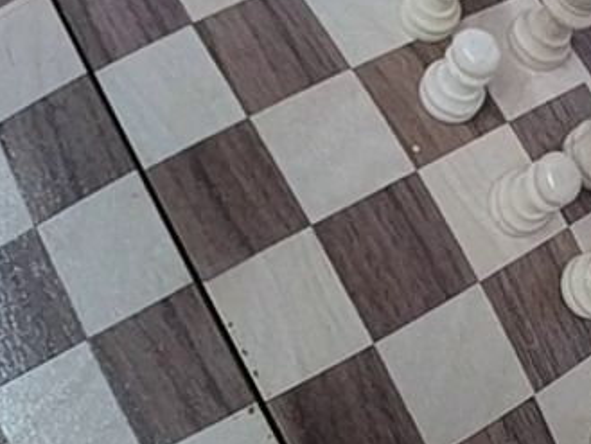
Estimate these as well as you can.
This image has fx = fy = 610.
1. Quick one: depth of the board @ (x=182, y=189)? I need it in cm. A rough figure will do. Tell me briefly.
Somewhere near 14 cm.
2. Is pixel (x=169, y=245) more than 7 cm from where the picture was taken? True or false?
True.
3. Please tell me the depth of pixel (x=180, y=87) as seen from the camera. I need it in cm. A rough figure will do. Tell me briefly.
15 cm.
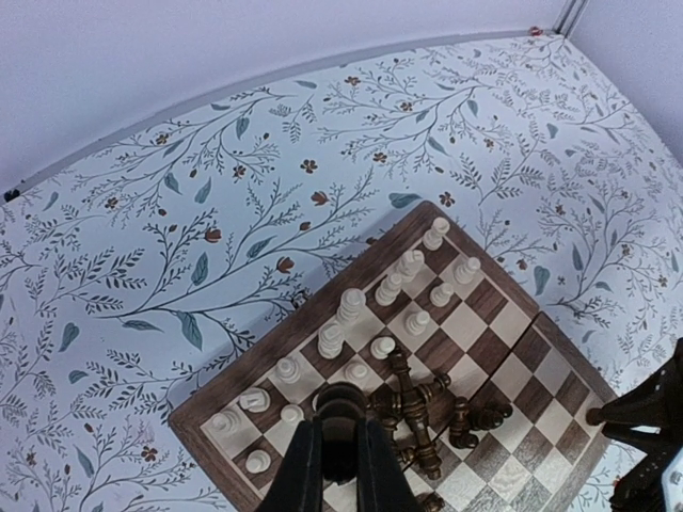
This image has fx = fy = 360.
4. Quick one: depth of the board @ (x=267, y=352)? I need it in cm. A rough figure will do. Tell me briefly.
Somewhere near 26 cm.
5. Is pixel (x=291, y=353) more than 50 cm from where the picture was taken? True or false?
False.
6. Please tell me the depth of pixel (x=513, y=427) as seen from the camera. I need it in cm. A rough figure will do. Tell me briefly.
24 cm.
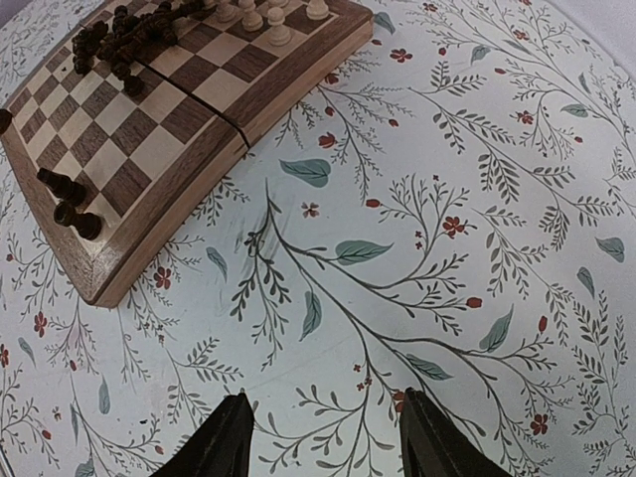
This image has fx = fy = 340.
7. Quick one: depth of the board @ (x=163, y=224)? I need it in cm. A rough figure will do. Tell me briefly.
Somewhere near 19 cm.
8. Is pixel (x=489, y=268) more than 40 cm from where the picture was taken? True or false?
False.
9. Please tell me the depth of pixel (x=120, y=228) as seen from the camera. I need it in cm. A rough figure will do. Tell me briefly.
18 cm.
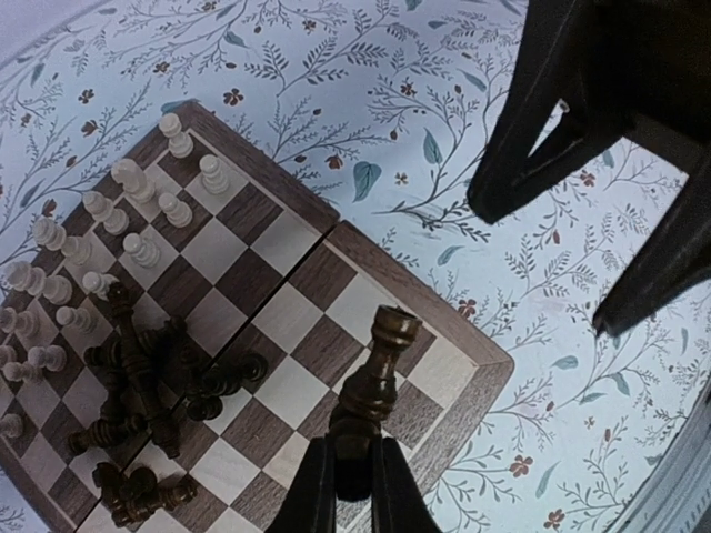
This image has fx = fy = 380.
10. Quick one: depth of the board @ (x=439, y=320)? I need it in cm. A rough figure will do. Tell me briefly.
Somewhere near 22 cm.
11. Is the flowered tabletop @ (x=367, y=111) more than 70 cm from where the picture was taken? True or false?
False.
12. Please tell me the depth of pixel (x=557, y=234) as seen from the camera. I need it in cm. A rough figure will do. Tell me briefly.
27 cm.
